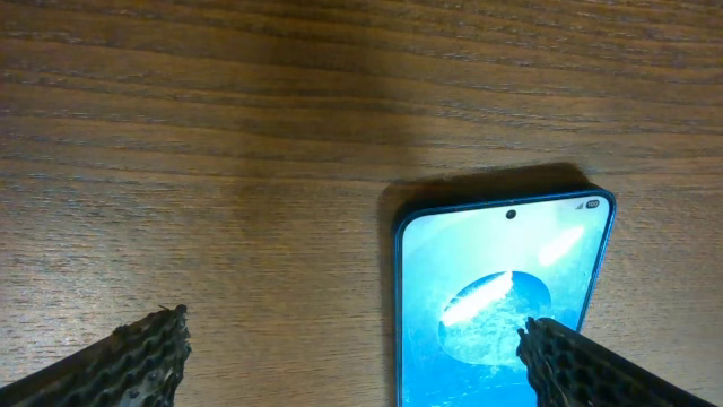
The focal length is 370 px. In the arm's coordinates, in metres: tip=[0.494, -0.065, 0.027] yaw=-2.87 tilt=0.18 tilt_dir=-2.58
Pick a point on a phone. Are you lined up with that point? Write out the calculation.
Phone: at (498, 260)
Going straight down, the gripper lands at: (343, 264)
Error right in the picture ~ 0.052 m
Error up in the picture ~ 0.002 m
Picture right, in the arm's axes = (cos(yaw), sin(yaw)) = (cos(-2.87), sin(-2.87)) = (-0.963, -0.268)
Picture up, in the arm's axes = (-sin(yaw), cos(yaw)) = (0.268, -0.963)
Move = error right * picture right + error up * picture up = 0.052 * (-0.963, -0.268) + 0.002 * (0.268, -0.963) = (-0.050, -0.016) m
New position = tip + move = (0.494, -0.065) + (-0.050, -0.016) = (0.444, -0.081) m
Length of the move = sqrt((-0.050)**2 + (-0.016)**2) = 0.052 m
Lined up (within 0.02 m)? 0.052 >= 0.02, so no
